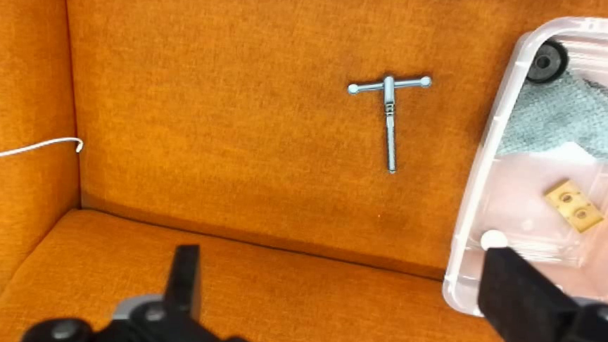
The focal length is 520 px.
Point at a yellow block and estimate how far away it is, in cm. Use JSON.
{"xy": [573, 205], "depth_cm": 76.1}
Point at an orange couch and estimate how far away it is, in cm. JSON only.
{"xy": [220, 88], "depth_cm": 79.8}
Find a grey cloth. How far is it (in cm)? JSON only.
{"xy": [578, 118], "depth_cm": 66.6}
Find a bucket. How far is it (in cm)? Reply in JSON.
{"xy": [478, 179], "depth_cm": 66.0}
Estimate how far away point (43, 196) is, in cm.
87.8
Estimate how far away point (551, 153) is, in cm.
75.4
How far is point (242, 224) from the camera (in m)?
0.910
